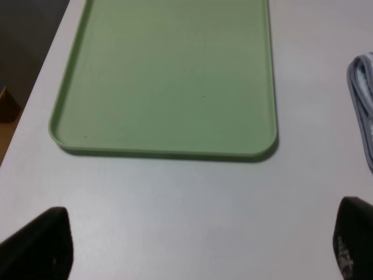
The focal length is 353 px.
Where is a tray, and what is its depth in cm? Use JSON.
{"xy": [175, 70], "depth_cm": 45.4}
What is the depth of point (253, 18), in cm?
50.3
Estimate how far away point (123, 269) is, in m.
0.33
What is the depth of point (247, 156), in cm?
38.2
